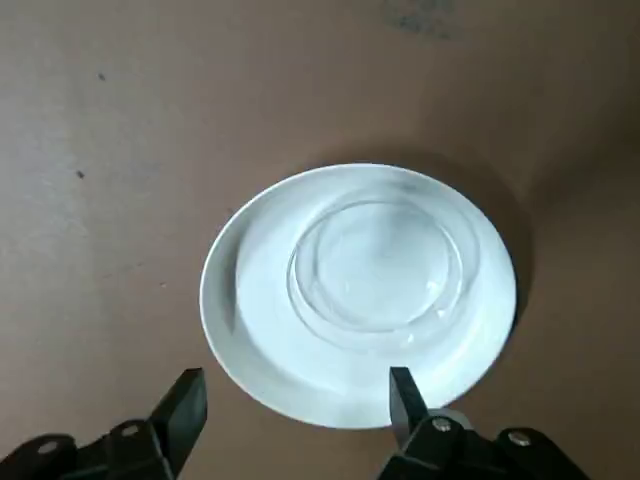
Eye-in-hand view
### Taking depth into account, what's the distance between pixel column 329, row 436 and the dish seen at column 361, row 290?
Approx. 13.6 centimeters

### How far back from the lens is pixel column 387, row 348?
Approx. 25.9 centimeters

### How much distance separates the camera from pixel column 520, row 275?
Approx. 23.7 centimeters

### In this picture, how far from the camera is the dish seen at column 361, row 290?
Approx. 24.2 centimeters

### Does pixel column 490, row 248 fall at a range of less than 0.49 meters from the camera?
Yes

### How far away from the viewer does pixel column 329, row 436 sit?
Approx. 30.0 centimeters

